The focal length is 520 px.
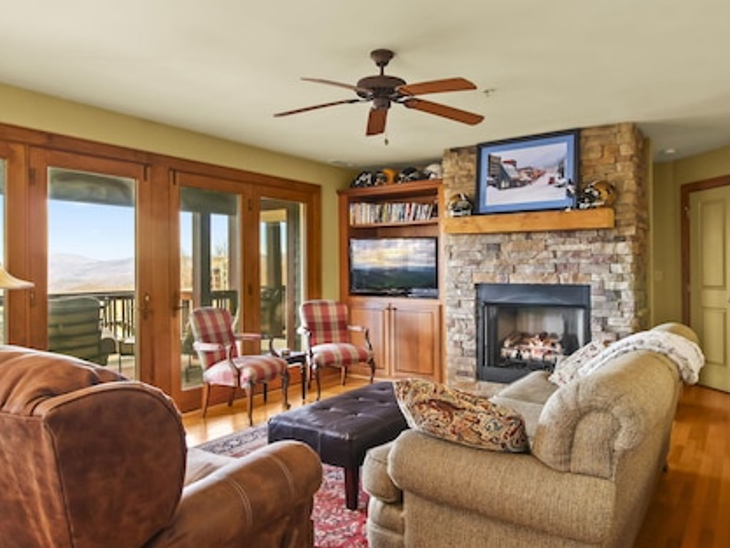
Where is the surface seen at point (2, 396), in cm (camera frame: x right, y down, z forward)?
(-72, 24, 104)

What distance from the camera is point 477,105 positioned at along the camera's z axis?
3.76 metres

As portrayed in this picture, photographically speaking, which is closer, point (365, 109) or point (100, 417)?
point (100, 417)

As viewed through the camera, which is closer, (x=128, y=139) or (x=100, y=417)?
(x=100, y=417)

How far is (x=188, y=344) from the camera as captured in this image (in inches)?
180

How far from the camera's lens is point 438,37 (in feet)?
8.65

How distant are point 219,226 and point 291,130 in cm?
113

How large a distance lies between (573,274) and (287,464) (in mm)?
3609

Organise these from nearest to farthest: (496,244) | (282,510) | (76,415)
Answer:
(76,415)
(282,510)
(496,244)

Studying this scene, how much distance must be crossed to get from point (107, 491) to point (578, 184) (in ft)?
13.8

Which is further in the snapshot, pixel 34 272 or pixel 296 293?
pixel 296 293

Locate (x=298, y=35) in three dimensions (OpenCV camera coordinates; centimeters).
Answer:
(-33, -119, 263)

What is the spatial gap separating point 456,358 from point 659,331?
2.85m

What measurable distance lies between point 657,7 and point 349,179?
163 inches

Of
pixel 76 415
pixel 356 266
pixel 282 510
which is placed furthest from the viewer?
pixel 356 266

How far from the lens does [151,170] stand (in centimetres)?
424

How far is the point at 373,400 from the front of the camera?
3027 millimetres

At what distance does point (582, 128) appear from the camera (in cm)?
436

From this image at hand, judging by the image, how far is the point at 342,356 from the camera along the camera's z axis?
470cm

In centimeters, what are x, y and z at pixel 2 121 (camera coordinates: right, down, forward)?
(-232, -97, 337)

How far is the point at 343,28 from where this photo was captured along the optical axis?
2538 mm

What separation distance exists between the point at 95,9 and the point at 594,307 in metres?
4.01

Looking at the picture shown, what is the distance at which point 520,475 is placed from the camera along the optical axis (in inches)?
61.6
